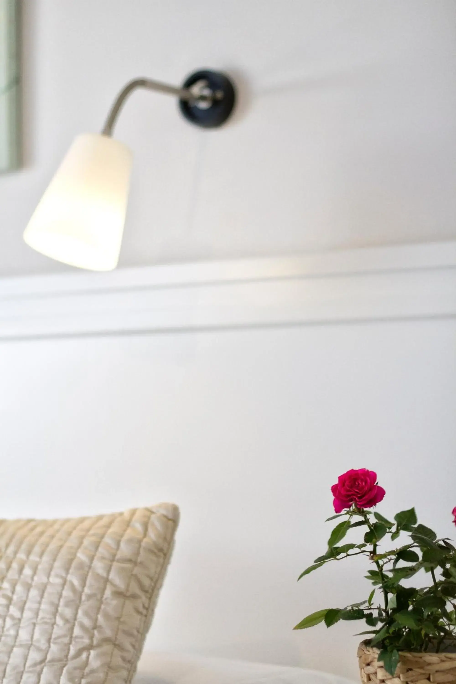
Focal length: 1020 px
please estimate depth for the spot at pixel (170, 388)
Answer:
From the lens, the spot at pixel (170, 388) is about 1.33 m away.
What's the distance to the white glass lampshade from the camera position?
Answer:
In camera coordinates, the white glass lampshade has a depth of 1.14 m.
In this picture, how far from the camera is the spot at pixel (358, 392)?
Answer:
Relative to the camera, the spot at pixel (358, 392) sits at a depth of 1.22 m.
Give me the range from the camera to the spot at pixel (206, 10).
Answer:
The depth at the spot at pixel (206, 10) is 1.37 m.
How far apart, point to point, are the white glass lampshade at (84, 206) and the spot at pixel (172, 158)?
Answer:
A straight line from the white glass lampshade at (84, 206) to the spot at pixel (172, 158) would be 0.27 m long.
